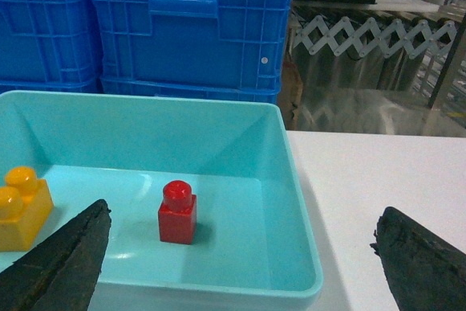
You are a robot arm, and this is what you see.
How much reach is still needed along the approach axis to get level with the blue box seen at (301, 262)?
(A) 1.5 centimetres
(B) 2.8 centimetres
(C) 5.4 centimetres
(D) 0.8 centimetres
(C)
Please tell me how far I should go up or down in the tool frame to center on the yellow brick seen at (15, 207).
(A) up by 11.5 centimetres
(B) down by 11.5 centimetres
(B)
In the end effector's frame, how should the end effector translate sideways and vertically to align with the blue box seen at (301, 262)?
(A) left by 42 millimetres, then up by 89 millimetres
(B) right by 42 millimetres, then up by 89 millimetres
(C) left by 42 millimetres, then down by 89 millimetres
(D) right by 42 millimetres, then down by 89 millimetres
(D)
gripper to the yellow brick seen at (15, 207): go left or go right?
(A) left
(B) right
(A)
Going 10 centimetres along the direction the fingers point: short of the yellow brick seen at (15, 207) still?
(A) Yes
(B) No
(A)
